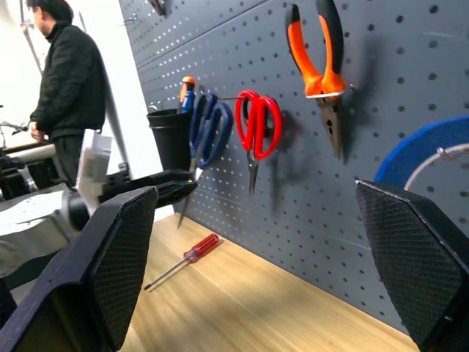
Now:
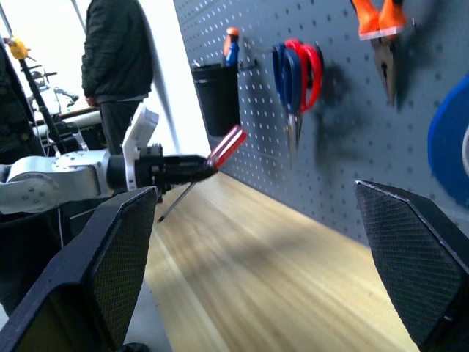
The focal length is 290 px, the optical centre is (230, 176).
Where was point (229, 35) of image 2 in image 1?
[186, 83]
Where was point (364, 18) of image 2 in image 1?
[309, 80]
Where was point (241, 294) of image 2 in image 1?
out of view
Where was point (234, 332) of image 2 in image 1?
out of view
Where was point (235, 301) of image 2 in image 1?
out of view
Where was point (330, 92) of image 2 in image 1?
[282, 141]
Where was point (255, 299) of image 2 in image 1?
out of view
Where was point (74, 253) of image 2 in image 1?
on the gripper
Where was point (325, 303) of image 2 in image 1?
out of view
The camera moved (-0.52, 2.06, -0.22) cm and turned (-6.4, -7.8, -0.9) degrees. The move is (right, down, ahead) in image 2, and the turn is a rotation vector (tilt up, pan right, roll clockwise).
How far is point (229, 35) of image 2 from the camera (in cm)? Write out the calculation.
In image 1: (186, 83)
Lens distortion: small
Corrected for the turn = (186, 83) rotated by (6.4, 7.8, 0.9) degrees = (227, 47)
Disparity in y = 47 - 35 = 12 px
Pixels from centre = 47 - 176 = -129 px
Depth = (focal length * move down - pixels from centre * move ahead) / disparity = (290 * 2.06 - (-129) * (-0.22)) / 12 = (597.4 - 28.38) / 12 = 569.02 / 12 = 47.4 cm
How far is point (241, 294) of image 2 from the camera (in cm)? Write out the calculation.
In image 1: out of view, so can't triangulate
Depth by eye ~ 39.5 cm
